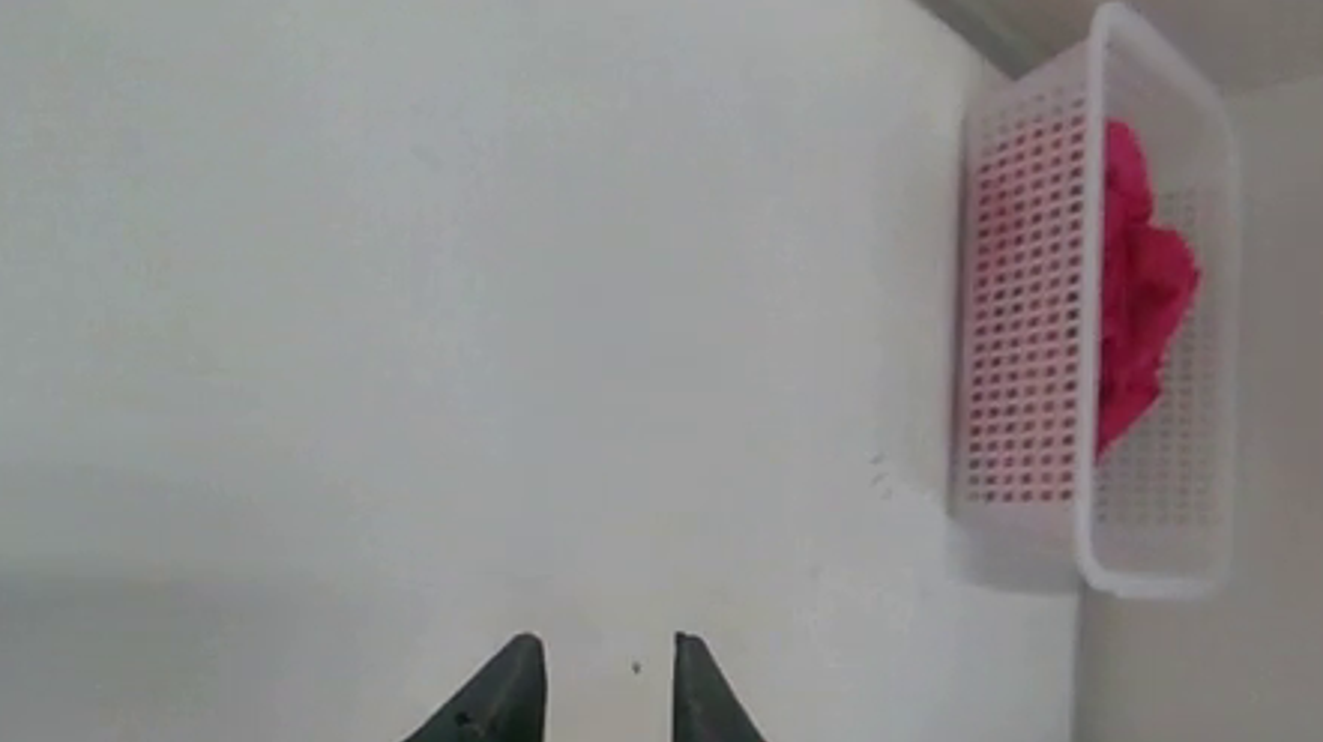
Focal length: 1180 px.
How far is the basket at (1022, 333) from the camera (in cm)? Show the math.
Real size ≈ 33.6 cm
Edges: (1090, 586), (1103, 6)
Apparent size = √((1103 - 1090)² + (586 - 6)²) = 580 px
Depth = focal length · real size / apparent size = 1180 · 33.6 / 580 = 68.4 cm
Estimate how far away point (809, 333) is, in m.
0.635
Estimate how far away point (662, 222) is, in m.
0.547
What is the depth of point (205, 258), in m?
0.384
